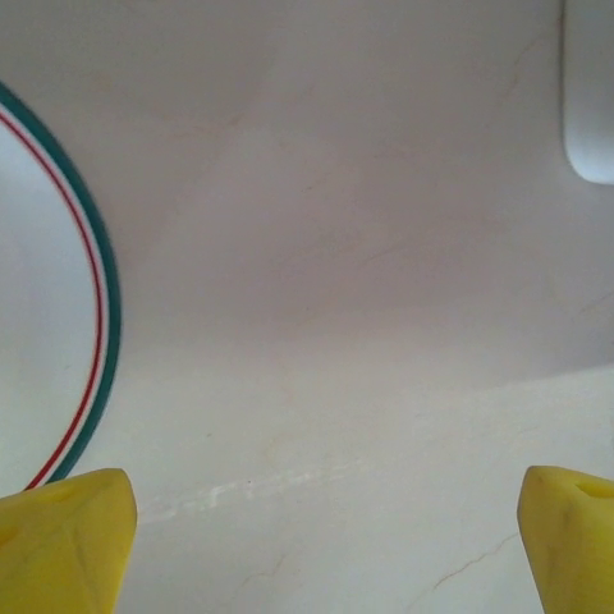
Straight-line range from the fingertips to the plate at column 14, row 306: 5.0 in.
